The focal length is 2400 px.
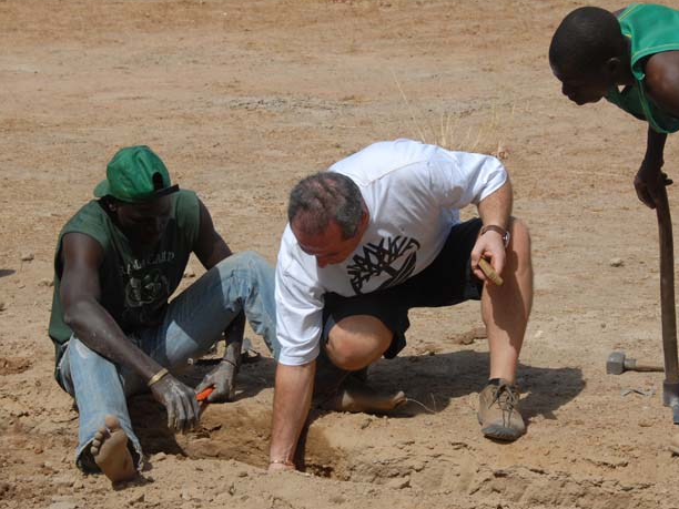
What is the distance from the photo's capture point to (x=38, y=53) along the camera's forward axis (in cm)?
2579

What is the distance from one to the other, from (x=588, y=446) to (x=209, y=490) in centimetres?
138

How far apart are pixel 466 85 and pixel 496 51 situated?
2676 mm

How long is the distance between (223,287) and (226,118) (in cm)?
1115

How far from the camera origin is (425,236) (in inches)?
353

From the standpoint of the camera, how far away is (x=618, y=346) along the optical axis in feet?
35.1

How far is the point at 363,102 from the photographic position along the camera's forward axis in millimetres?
21701

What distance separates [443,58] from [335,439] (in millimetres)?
16304

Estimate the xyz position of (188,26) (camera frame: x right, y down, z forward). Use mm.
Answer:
(-1795, -2709, 28382)

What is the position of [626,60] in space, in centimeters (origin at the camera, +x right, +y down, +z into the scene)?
(94, -63, 784)

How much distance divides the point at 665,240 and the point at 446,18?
19.6 m

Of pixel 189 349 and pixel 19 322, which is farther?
pixel 19 322

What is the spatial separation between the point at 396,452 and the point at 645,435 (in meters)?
0.91

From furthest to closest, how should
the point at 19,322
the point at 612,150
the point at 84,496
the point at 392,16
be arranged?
the point at 392,16, the point at 612,150, the point at 19,322, the point at 84,496

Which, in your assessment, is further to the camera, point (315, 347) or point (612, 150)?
point (612, 150)

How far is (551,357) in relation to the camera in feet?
34.5

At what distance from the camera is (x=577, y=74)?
7908 millimetres

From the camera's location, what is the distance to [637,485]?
8.22 m

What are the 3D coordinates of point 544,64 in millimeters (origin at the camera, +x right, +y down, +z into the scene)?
(2026, -1878, 23731)

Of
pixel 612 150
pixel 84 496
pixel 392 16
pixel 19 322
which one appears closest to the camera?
pixel 84 496

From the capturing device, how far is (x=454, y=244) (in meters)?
9.26

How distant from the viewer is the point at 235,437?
9531 millimetres
